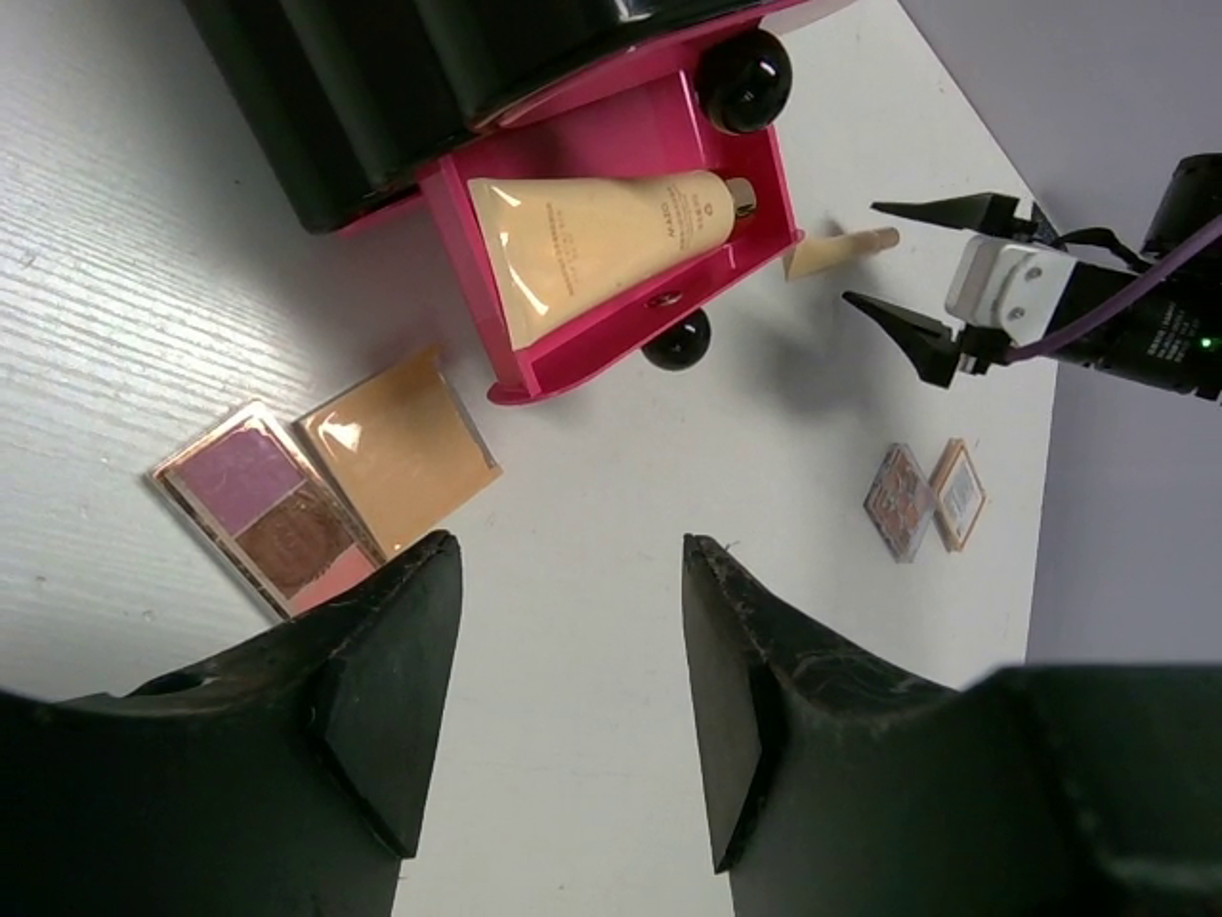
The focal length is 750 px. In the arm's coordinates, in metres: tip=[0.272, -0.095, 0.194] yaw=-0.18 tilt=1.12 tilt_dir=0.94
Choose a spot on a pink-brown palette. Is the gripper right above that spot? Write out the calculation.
Pink-brown palette: pixel (270, 507)
Spot straight below the gripper: (268, 529)
Error right in the image ≈ 0.001 m
Error up in the image ≈ 0.008 m
Image right, in the arm's axes = (cos(yaw), sin(yaw)) = (cos(-0.18), sin(-0.18)) = (0.984, -0.179)
Image up, in the arm's axes = (-sin(yaw), cos(yaw)) = (0.179, 0.984)
Move = error right × image right + error up × image up = 0.001 × (0.984, -0.179) + 0.008 × (0.179, 0.984) = (0.002, 0.008) m
Goal = tip + move = (0.272, -0.095) + (0.002, 0.008) = (0.274, -0.087) m
Length of the move = √(0.002² + 0.008²) = 0.008 m
Lined up (within 0.02 m)? 0.008 < 0.02, so yes
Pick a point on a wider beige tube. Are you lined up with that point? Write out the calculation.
Wider beige tube: pixel (602, 232)
Spot straight below the gripper: (268, 529)
Error right in the image ≈ 0.073 m
Error up in the image ≈ 0.103 m
Image right, in the arm's axes = (cos(yaw), sin(yaw)) = (cos(-0.18), sin(-0.18)) = (0.984, -0.179)
Image up, in the arm's axes = (-sin(yaw), cos(yaw)) = (0.179, 0.984)
Move = error right × image right + error up × image up = 0.073 × (0.984, -0.179) + 0.103 × (0.179, 0.984) = (0.090, 0.088) m
Goal = tip + move = (0.272, -0.095) + (0.090, 0.088) = (0.362, -0.007) m
Length of the move = √(0.090² + 0.088²) = 0.126 m
Lined up (within 0.02 m)? 0.126 ≥ 0.02, so no
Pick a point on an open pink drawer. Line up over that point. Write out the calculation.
Open pink drawer: pixel (737, 251)
Spot straight below the gripper: (268, 529)
Error right in the image ≈ 0.168 m
Error up in the image ≈ 0.123 m
Image right, in the arm's axes = (cos(yaw), sin(yaw)) = (cos(-0.18), sin(-0.18)) = (0.984, -0.179)
Image up, in the arm's axes = (-sin(yaw), cos(yaw)) = (0.179, 0.984)
Move = error right × image right + error up × image up = 0.168 × (0.984, -0.179) + 0.123 × (0.179, 0.984) = (0.187, 0.091) m
Goal = tip + move = (0.272, -0.095) + (0.187, 0.091) = (0.459, -0.004) m
Length of the move = √(0.187² + 0.091²) = 0.208 m
Already lined up (within 0.02 m)? 0.208 ≥ 0.02, so no
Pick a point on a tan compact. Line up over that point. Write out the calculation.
Tan compact: pixel (401, 444)
Spot straight below the gripper: (268, 529)
Error right in the image ≈ 0.052 m
Error up in the image ≈ 0.035 m
Image right, in the arm's axes = (cos(yaw), sin(yaw)) = (cos(-0.18), sin(-0.18)) = (0.984, -0.179)
Image up, in the arm's axes = (-sin(yaw), cos(yaw)) = (0.179, 0.984)
Move = error right × image right + error up × image up = 0.052 × (0.984, -0.179) + 0.035 × (0.179, 0.984) = (0.057, 0.025) m
Goal = tip + move = (0.272, -0.095) + (0.057, 0.025) = (0.329, -0.070) m
Length of the move = √(0.057² + 0.025²) = 0.062 m
Already lined up (within 0.02 m)? 0.062 ≥ 0.02, so no
